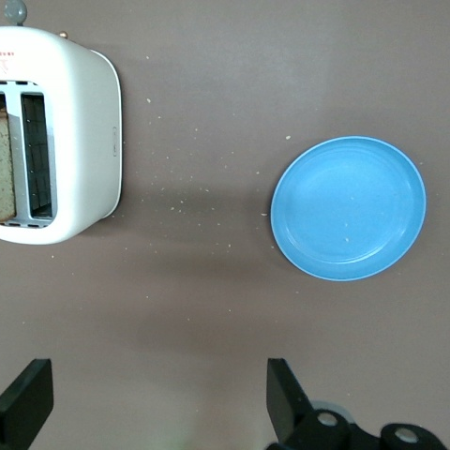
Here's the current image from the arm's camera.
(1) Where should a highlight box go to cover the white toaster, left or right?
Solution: left
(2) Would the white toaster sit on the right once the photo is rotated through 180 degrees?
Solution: yes
